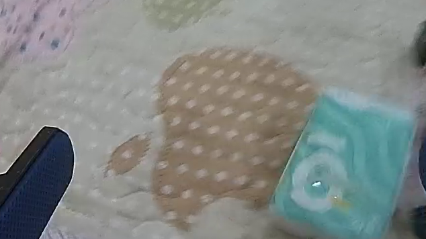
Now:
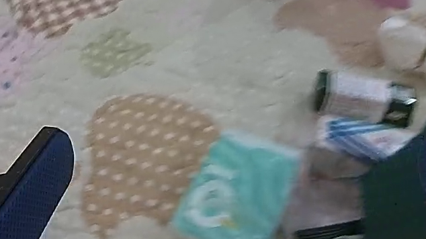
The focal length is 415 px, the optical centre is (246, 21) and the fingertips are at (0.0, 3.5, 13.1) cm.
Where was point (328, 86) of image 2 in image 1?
out of view
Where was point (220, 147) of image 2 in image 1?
[323, 110]
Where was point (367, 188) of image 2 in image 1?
out of view
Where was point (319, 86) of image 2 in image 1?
[424, 37]
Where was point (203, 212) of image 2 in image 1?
[310, 191]
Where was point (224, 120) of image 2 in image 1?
[319, 77]
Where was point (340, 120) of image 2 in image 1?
out of view
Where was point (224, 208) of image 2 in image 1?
[334, 185]
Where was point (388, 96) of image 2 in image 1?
out of view
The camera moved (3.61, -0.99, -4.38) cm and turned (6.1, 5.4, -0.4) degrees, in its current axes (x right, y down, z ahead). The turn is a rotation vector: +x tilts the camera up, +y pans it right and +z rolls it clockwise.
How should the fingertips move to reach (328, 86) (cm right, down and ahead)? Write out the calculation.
Same point in image 1: out of view, so can't triangulate
Depth by eye ≈ 29.0 cm
Right of the camera ≈ 5.8 cm
Down from the camera ≈ 4.7 cm
Offset = (right, down, depth) − fingertips = (5.8, 4.7, 29.0) − (0.0, 3.5, 13.1) = (5.8, 1.2, 15.9) cm
Would closing now pinch that exact spot? no
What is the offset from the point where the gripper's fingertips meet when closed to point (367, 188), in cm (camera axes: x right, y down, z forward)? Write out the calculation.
Same point in image 1: out of view, so can't triangulate
Depth by eye ≈ 22.9 cm
Right of the camera ≈ 7.3 cm
Down from the camera ≈ 10.1 cm
Offset = (right, down, depth) − fingertips = (7.3, 10.1, 22.9) − (0.0, 3.5, 13.1) = (7.3, 6.6, 9.8) cm
Would closing now pinch that exact spot? no
